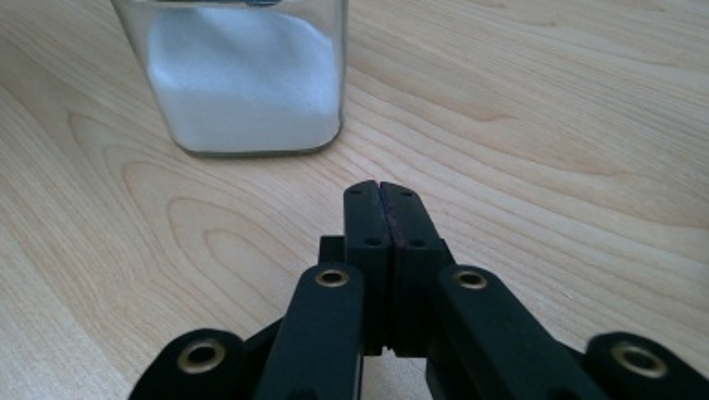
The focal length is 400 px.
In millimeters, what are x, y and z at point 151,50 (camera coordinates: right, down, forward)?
(-62, -46, 120)

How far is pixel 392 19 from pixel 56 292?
0.209m

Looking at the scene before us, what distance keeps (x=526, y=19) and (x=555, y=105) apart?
0.080m

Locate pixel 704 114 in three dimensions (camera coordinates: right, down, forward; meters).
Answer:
(0.162, -0.039, 0.188)

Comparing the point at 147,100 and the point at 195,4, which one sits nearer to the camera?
the point at 195,4

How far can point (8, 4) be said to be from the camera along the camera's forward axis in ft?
0.756

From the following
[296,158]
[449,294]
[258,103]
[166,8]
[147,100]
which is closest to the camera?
[449,294]

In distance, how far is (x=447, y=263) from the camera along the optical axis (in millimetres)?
81

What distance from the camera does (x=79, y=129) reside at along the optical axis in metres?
0.167

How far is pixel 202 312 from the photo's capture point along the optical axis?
0.120 metres

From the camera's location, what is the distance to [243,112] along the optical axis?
0.459 feet

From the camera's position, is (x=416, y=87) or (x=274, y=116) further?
(x=416, y=87)

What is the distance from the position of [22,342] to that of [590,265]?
0.179 metres

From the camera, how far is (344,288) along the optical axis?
7.1 centimetres

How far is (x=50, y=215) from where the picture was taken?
0.458 feet

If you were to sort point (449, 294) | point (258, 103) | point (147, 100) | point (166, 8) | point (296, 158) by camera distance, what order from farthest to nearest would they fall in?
point (147, 100)
point (296, 158)
point (258, 103)
point (166, 8)
point (449, 294)

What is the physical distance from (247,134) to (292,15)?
0.049m

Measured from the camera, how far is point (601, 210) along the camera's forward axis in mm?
151

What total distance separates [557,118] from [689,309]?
9.1 cm

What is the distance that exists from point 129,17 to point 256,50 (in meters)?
0.036

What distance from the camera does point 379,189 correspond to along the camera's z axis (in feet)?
0.367

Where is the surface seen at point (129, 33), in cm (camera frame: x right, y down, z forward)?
(-6.8, -5.0, 11.8)
